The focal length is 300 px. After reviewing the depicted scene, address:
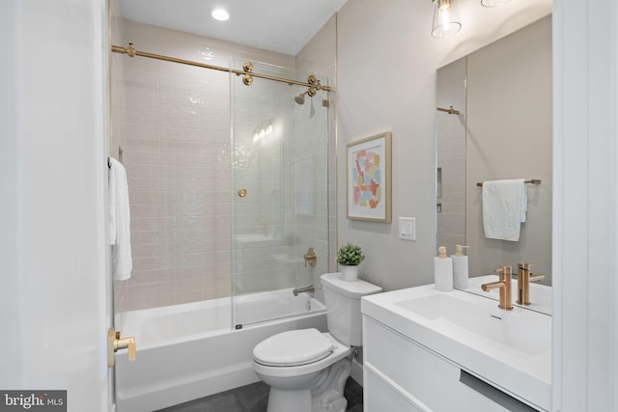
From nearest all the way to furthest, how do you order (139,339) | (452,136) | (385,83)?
(452,136) < (385,83) < (139,339)

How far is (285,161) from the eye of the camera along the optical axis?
2420 millimetres

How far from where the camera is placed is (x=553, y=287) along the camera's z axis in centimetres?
48

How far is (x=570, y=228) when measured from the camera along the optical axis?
461 millimetres

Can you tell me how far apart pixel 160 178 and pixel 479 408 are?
2.58 meters

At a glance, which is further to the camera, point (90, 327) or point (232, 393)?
point (232, 393)

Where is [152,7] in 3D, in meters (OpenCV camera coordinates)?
(-1.20, -1.53, 2.29)

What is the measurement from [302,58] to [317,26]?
41cm

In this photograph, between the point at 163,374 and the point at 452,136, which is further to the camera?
the point at 163,374

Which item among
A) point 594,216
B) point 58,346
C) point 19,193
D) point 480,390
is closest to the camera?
point 19,193

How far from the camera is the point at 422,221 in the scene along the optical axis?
5.30ft

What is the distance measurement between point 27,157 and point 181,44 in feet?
9.53

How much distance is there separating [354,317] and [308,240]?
0.85 metres

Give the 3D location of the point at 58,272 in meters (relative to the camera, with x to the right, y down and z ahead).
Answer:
(-0.26, 0.07, 0.30)

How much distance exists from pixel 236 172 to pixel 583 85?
2.02m

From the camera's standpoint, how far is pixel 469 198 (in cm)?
138

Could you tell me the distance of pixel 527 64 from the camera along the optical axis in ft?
3.79

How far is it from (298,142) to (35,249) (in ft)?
7.52

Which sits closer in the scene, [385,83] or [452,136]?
[452,136]

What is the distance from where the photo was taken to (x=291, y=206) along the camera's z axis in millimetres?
2445

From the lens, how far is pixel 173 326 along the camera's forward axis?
2475 millimetres

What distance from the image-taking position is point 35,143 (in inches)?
9.7

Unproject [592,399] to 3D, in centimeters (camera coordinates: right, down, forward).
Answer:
(41, 28, 43)
